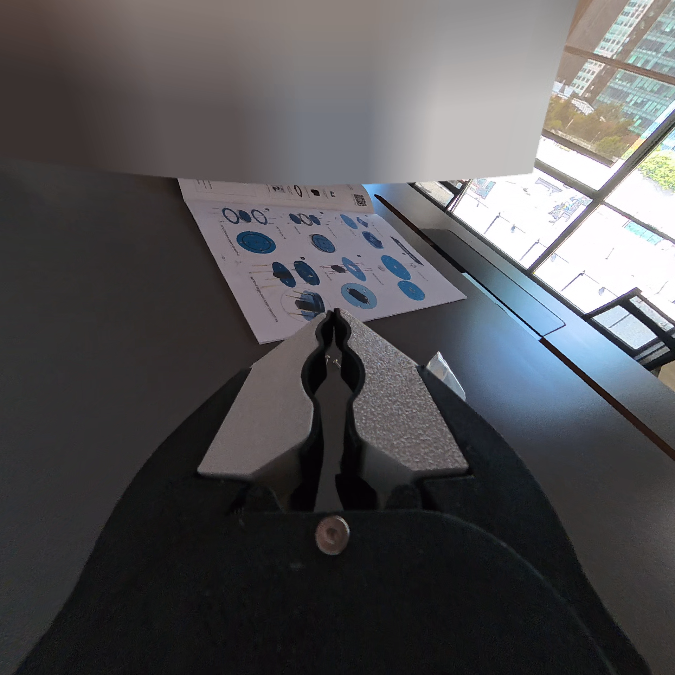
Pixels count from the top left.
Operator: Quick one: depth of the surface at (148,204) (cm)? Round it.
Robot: Depth: 28cm.
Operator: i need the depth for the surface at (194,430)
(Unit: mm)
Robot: I'd estimate 74mm.
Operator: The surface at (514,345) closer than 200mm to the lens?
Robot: No.
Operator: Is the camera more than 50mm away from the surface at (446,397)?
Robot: Yes.
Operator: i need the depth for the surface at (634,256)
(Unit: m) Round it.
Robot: About 2.47m.
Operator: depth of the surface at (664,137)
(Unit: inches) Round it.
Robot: The surface at (664,137) sits about 87in away.
